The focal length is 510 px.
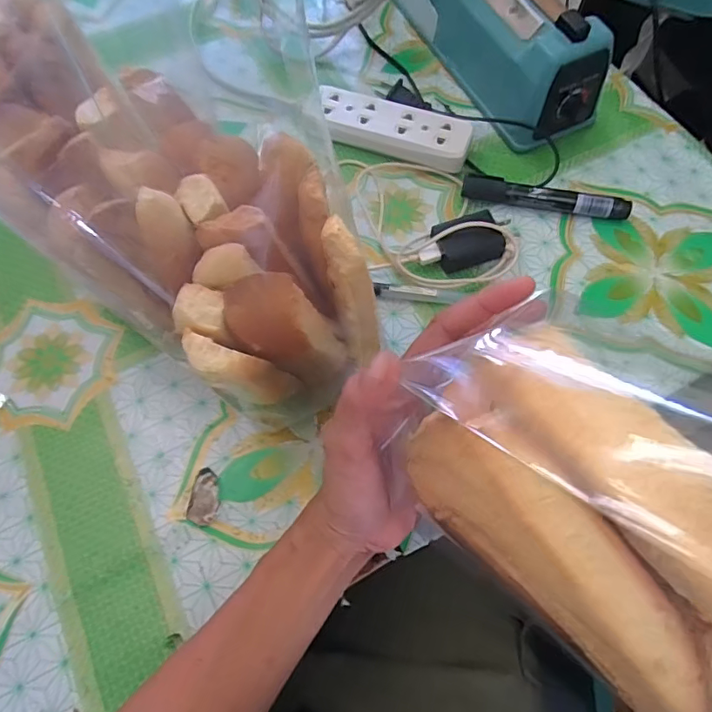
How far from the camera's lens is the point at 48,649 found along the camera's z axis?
29.5 cm

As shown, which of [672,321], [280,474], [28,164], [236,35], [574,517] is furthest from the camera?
[236,35]

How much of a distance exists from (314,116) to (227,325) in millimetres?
270

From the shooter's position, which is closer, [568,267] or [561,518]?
[561,518]

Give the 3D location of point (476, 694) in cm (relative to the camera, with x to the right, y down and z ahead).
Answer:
(8.6, 24.1, 36.5)

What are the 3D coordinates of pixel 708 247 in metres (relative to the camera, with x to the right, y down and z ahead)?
(0.274, -0.084, 0.398)

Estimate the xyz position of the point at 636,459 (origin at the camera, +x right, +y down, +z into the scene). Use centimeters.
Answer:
(10.3, 3.8, 18.8)

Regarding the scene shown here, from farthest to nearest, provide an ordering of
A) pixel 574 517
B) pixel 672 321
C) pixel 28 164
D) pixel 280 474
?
pixel 672 321
pixel 280 474
pixel 28 164
pixel 574 517

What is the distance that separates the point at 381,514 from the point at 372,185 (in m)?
0.28

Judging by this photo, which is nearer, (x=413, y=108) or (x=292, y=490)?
(x=292, y=490)

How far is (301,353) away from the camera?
0.879ft

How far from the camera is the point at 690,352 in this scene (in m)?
0.36

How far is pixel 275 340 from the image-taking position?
253 mm

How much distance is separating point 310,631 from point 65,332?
0.28 meters

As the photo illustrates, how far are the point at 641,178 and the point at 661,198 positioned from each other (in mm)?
24

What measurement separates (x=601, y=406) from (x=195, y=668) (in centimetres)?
22.8

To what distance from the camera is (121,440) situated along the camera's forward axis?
13.58 inches

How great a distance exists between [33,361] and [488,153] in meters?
0.40

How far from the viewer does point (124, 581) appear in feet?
1.01

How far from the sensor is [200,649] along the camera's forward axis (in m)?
0.26

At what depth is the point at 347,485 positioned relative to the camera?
24.2 cm

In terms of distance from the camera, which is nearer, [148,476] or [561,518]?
[561,518]

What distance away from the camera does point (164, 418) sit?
0.35 meters
